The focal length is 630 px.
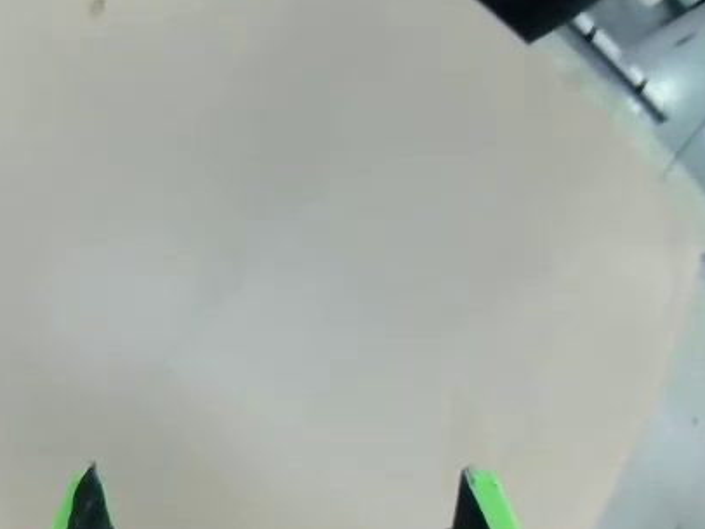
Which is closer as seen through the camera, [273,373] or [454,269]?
[273,373]

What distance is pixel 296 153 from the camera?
1.514 ft

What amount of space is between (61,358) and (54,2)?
0.27 meters

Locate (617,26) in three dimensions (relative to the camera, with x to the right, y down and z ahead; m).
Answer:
(0.943, -0.833, 1.979)

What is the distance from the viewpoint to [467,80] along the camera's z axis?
533 mm

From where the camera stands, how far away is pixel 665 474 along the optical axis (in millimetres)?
1649

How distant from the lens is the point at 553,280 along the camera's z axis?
53.2 cm

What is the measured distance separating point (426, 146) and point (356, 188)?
0.244 feet

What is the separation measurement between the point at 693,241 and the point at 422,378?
37.6 cm

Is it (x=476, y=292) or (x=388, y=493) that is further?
(x=476, y=292)

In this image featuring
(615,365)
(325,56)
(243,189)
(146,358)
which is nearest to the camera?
(146,358)

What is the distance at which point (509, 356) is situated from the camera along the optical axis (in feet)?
1.65

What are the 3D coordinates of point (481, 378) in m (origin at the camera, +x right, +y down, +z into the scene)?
(0.104, 0.090, 0.490)

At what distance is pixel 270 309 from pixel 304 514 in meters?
0.15

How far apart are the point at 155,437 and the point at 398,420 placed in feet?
0.58

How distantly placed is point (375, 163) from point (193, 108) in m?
0.14

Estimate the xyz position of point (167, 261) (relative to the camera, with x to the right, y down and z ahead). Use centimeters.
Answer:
(-12.5, -0.3, 41.3)

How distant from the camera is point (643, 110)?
2.00 m

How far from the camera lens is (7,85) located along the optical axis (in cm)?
38.9

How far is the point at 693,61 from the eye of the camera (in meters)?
2.10

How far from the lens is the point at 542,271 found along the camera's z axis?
0.53 metres

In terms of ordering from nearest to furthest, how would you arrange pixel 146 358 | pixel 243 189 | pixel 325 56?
pixel 146 358 < pixel 243 189 < pixel 325 56

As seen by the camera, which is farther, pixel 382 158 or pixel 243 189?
pixel 382 158
